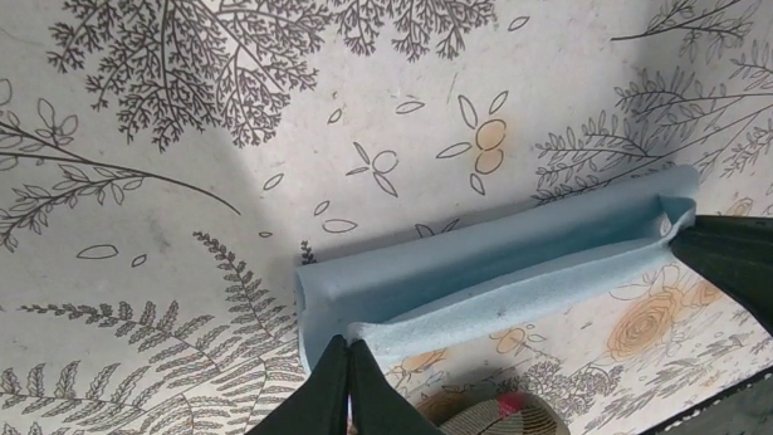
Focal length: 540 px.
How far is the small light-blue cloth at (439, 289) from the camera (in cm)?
16.8
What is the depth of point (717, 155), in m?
0.191
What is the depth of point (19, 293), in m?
0.123
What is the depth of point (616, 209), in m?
0.177
